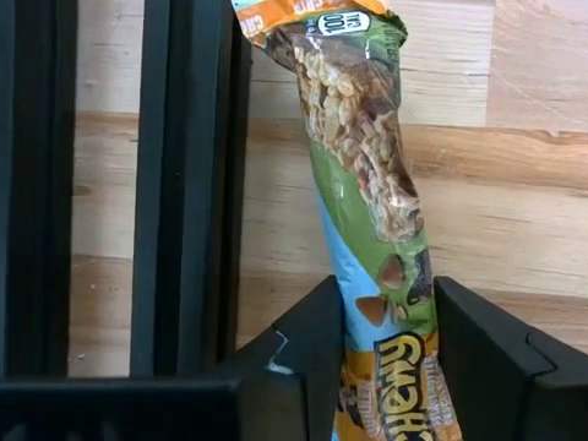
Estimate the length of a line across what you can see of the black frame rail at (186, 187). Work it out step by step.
Real size ≈ 2.7 cm
Edge pixels: (138, 186), (242, 190)
Size in pixels = √((242 − 138)² + (190 − 186)²) = 104 px
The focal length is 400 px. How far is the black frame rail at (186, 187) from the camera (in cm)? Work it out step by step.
Distance from the camera = focal length × real size ÷ size in pixels = 400 × 2.7 ÷ 104 = 10.4 cm
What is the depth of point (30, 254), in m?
0.109
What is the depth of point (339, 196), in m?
0.087
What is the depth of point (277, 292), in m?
0.116
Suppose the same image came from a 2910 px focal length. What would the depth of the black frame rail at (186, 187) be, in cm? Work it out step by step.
Distance from the camera = focal length × real size ÷ size in pixels = 2910 × 2.7 ÷ 104 = 75.5 cm
